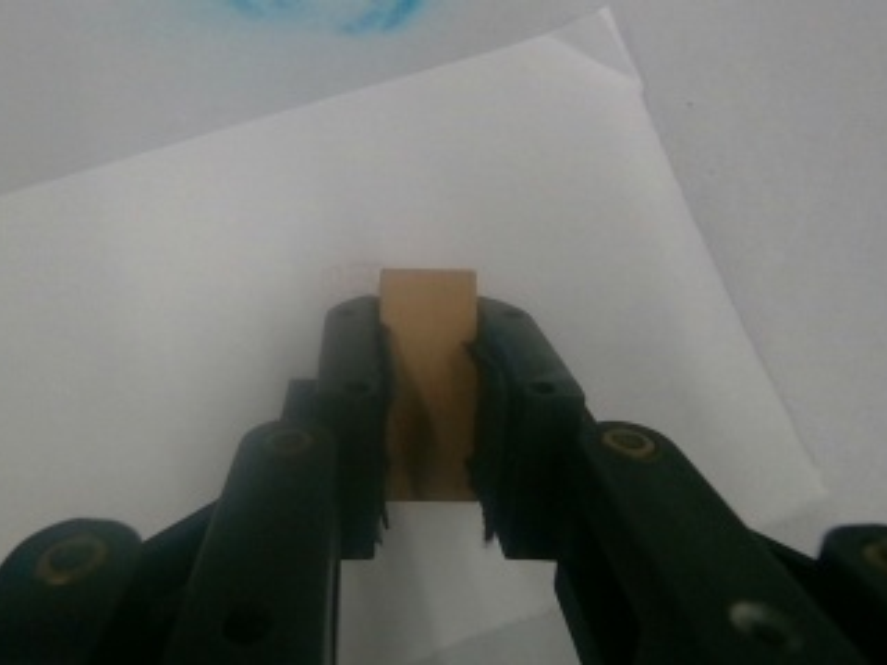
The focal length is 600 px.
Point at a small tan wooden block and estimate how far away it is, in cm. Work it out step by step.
Pixel: (428, 297)
Endpoints: (428, 272), (428, 500)
Size in pixels = 500 - 272 = 228 px
Physical size ~ 3.5 cm
Distance = focal length * physical size / size in pixels = 600 * 3.5 / 228 = 9.2 cm
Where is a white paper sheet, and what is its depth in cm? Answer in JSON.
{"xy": [126, 286], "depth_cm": 11.3}
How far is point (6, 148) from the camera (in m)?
0.115
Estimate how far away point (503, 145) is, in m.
0.122
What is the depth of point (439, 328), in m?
0.092
